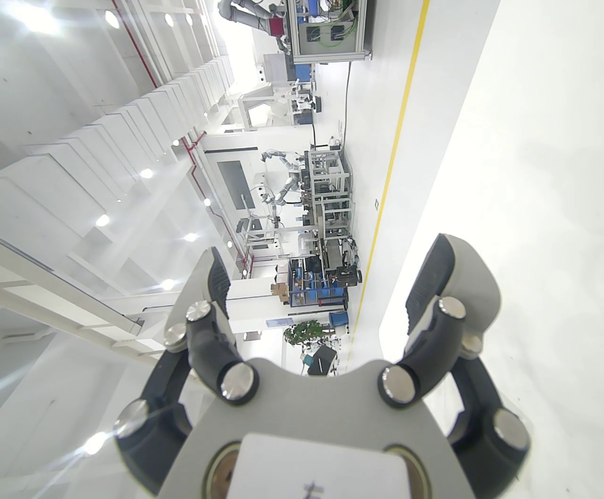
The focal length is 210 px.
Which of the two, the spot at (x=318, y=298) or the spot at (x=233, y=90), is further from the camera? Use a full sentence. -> When the spot at (x=318, y=298) and the spot at (x=233, y=90) are compared by camera distance, the farther is the spot at (x=233, y=90).
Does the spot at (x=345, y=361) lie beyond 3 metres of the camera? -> yes
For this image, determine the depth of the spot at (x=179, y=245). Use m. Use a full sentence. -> The spot at (x=179, y=245) lies at roughly 6.0 metres from the camera.
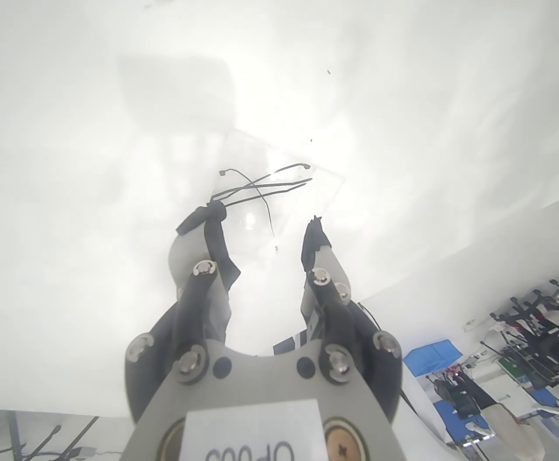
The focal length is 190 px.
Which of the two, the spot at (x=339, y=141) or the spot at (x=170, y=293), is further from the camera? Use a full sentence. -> When the spot at (x=339, y=141) and the spot at (x=170, y=293) are compared by camera distance, the farther is the spot at (x=170, y=293).
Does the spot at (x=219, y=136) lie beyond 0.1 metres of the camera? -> yes
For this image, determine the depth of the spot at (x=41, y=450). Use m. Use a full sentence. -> The spot at (x=41, y=450) lies at roughly 1.9 metres from the camera.
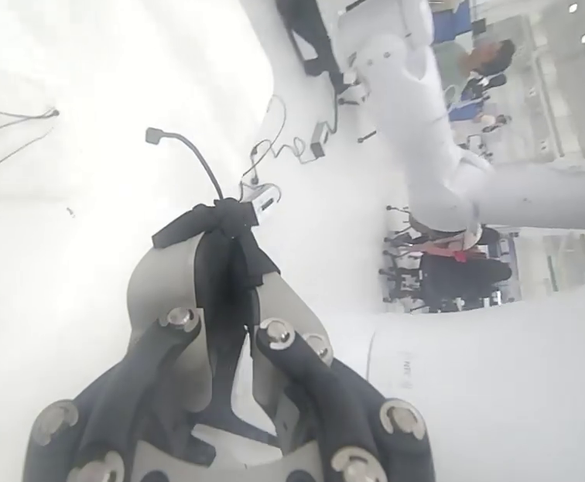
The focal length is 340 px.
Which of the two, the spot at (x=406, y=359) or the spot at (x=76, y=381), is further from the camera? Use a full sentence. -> When the spot at (x=406, y=359) and the spot at (x=76, y=381) are compared by camera distance, the farther is the spot at (x=406, y=359).
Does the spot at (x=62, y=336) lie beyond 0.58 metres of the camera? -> no
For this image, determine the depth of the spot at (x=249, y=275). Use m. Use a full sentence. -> The spot at (x=249, y=275) lies at roughly 0.1 metres from the camera.
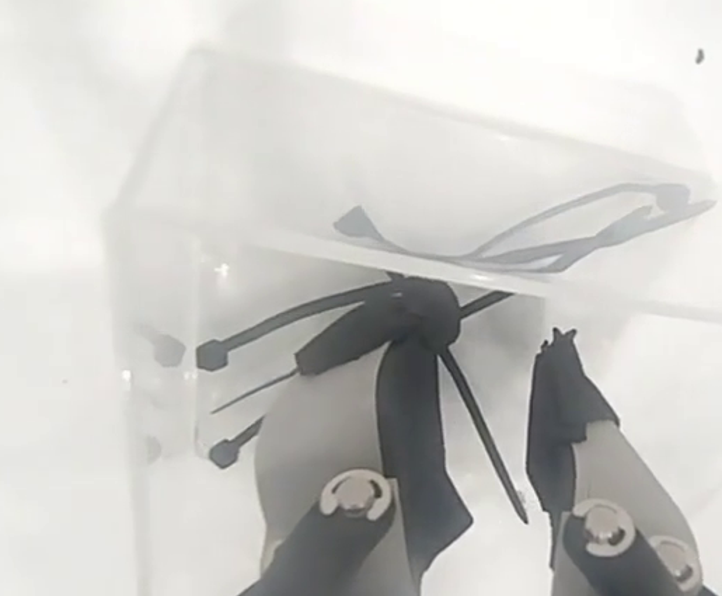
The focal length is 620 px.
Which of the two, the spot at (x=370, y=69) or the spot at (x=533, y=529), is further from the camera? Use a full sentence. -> When the spot at (x=370, y=69) and the spot at (x=533, y=529) are compared by camera distance, the farther is the spot at (x=533, y=529).
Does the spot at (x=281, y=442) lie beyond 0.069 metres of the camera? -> yes
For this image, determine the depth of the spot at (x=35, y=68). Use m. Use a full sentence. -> The spot at (x=35, y=68) lies at roughly 0.1 metres from the camera.
